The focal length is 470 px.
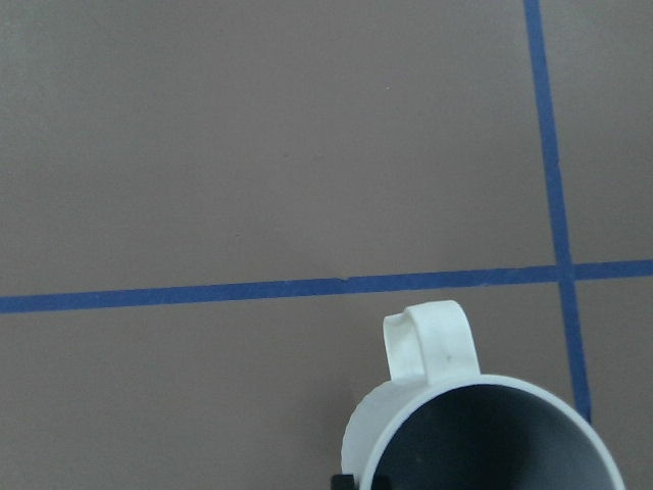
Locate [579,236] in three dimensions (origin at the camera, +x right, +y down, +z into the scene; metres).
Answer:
(0.154, -0.007, 0.290)

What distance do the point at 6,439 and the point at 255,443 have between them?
145 millimetres

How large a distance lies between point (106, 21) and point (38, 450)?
26.6cm

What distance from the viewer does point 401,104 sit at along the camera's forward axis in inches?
11.77

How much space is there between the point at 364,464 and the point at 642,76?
0.30m

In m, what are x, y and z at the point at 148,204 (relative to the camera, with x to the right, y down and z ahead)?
(-0.109, -0.026, 0.290)

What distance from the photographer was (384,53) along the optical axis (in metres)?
0.30

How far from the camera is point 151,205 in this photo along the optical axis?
290mm

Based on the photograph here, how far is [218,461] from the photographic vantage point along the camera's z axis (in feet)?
0.90

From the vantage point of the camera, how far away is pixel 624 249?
0.948ft

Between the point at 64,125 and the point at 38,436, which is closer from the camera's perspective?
the point at 38,436

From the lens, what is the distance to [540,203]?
0.958 ft

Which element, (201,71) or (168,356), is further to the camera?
(201,71)

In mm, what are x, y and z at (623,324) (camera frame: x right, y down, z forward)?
(178, 46, 284)

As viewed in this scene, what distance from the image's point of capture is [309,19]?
12.01 inches

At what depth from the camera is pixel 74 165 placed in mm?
293

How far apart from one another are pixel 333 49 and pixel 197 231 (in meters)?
0.14

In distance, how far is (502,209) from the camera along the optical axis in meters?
0.29

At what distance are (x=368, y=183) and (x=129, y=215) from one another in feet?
0.49

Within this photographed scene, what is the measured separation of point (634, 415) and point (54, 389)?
341 millimetres
